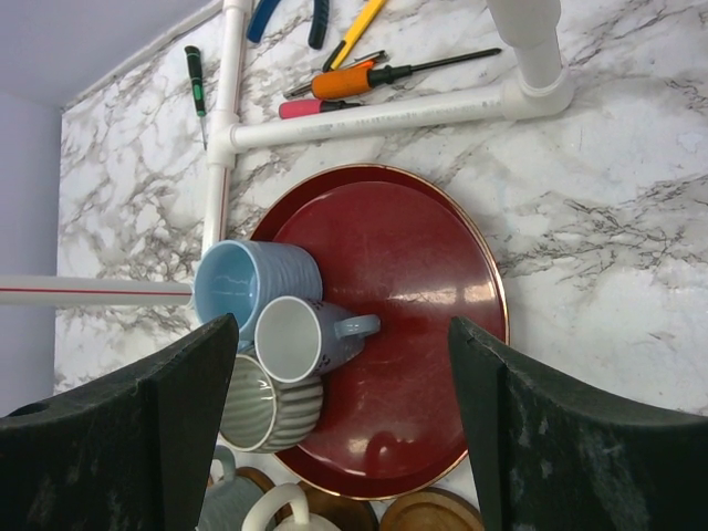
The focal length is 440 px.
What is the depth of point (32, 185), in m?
0.780
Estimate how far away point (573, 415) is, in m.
0.065
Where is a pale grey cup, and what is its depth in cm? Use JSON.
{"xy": [229, 498], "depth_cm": 42.5}
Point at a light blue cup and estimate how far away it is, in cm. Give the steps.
Pixel: (241, 276)
Opposite edges: (198, 316), (302, 249)
Size in the image = √((302 - 198)² + (316 - 249)²) = 124 px
Real size ≈ 11.9 cm
Distance = focal length × real size / size in the image = 440 × 11.9 / 124 = 42.2 cm
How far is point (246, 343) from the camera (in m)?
0.417
